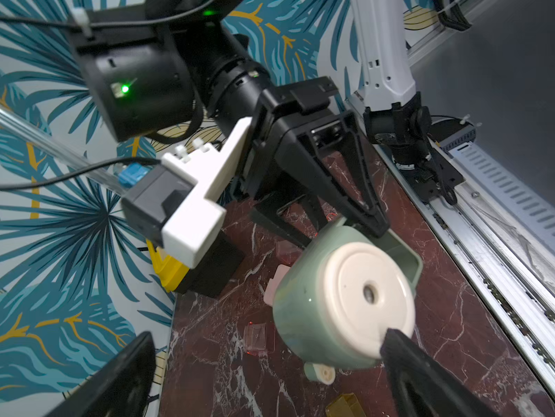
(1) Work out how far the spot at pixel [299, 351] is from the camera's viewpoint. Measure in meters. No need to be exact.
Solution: around 0.14m
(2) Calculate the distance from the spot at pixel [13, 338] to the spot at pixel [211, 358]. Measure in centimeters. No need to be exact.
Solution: around 40cm
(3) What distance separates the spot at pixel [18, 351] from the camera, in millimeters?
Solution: around 449mm
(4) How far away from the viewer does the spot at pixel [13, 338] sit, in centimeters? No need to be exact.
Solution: around 45cm
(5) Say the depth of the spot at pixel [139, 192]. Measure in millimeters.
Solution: around 118mm
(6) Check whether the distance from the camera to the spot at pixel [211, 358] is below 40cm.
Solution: nope
